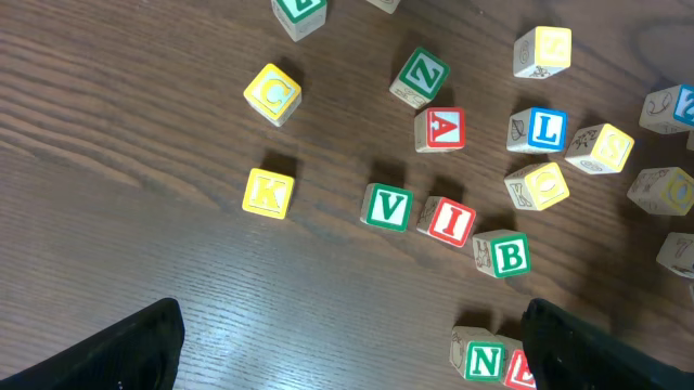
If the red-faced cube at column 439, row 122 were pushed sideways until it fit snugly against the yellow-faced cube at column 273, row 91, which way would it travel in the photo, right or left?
left
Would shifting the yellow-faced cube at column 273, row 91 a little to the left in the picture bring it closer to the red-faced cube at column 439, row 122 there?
no
